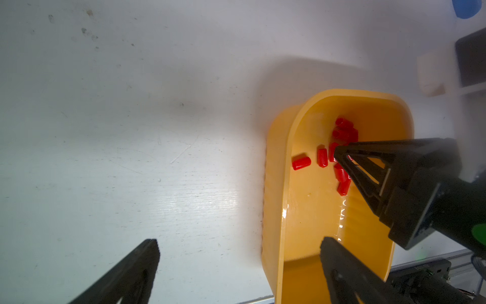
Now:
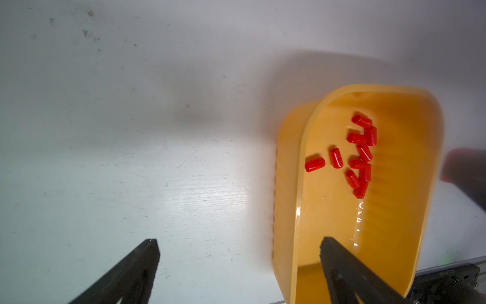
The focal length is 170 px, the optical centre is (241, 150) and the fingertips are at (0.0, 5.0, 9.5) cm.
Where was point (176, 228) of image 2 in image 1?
[168, 223]
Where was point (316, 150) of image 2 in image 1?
[303, 149]
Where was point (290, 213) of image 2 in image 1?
[278, 210]
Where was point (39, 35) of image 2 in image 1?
[39, 32]
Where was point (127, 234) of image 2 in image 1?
[118, 228]
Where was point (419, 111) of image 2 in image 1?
[393, 116]
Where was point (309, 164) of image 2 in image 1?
[296, 162]
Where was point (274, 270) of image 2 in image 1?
[263, 264]
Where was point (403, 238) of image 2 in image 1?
[380, 233]
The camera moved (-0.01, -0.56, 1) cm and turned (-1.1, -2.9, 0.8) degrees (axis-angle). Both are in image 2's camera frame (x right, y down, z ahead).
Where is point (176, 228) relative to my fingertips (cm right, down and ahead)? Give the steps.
In image 1: (168, 223)
Lens distortion: small
Corrected for the turn = (168, 223) rotated by (1.1, 2.9, -0.8) degrees = (179, 219)
Disparity in y = 219 − 228 = -9 px, too small to triangulate
Depth by eye ≈ 18.3 cm
Right of the camera ≈ -7.0 cm
Down from the camera ≈ 7.9 cm
Offset = (right, down, depth) − fingertips = (-7.0, 7.9, 18.3) − (0.0, 5.0, 9.5) = (-7.0, 2.9, 8.8) cm
Between the fingers? no
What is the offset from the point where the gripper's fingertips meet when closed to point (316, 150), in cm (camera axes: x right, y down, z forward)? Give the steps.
In image 1: (303, 149)
Lens distortion: small
Corrected for the turn = (303, 149) rotated by (1.1, 2.9, -0.8) degrees = (313, 145)
Disparity in y = 145 − 150 = -5 px, too small to triangulate
Depth by eye ≈ 20.8 cm
Right of the camera = (x − centre x) × depth / focal length = (316 − 241) × 20.8 / 170 = 9.2 cm
Down from the camera = (y − centre y) × depth / focal length = (150 − 150) × 20.8 / 170 = 0.0 cm
Offset = (right, down, depth) − fingertips = (9.2, 0.0, 20.8) − (0.0, 5.0, 9.5) = (9.2, -5.0, 11.3) cm
Between the fingers? no
